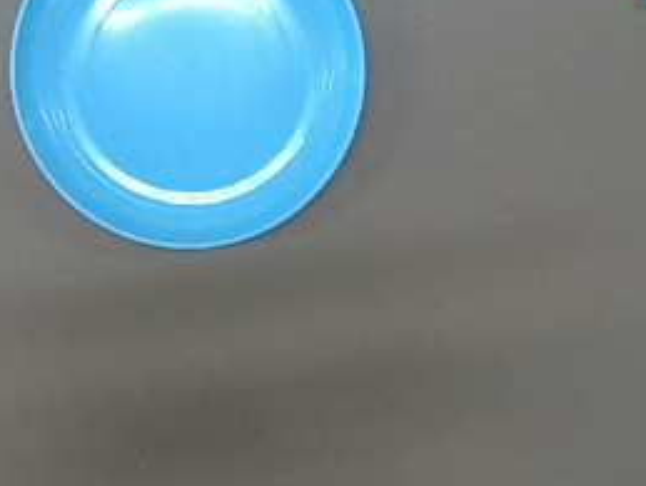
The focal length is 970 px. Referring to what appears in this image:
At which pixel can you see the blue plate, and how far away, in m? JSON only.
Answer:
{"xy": [188, 71], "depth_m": 0.545}

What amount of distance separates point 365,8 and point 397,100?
5.6 cm

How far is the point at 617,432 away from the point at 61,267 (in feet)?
1.16

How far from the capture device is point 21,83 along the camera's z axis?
20.62 inches

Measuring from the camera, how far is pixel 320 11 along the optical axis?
1.768 feet

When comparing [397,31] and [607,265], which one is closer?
[397,31]

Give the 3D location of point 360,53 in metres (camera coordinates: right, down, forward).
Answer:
(0.019, -0.105, 0.536)

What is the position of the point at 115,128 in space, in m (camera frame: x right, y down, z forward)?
(-0.120, -0.066, 0.547)

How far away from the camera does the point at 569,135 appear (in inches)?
22.84

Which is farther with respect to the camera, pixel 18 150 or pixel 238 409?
pixel 238 409

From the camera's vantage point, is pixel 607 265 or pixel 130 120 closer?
pixel 130 120

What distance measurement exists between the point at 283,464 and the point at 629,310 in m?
0.23

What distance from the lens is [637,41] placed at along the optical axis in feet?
1.88

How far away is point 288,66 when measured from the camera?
549 mm

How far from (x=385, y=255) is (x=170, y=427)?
0.17 meters

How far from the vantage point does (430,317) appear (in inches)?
23.33

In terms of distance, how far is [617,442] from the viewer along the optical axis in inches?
24.39

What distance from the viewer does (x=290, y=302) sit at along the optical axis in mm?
582
